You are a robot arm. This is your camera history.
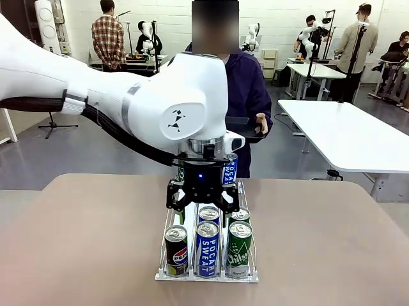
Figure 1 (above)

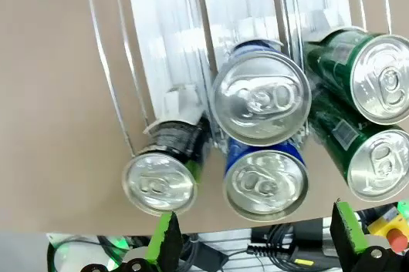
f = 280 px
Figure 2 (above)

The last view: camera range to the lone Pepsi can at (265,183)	0.161 metres
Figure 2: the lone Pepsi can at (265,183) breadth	0.050 metres
